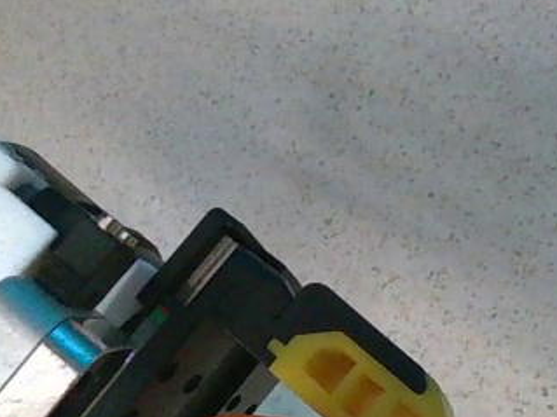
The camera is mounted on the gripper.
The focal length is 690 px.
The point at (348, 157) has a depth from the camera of 42 cm.
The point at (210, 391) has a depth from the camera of 20 cm.
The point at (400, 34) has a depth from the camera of 43 cm.
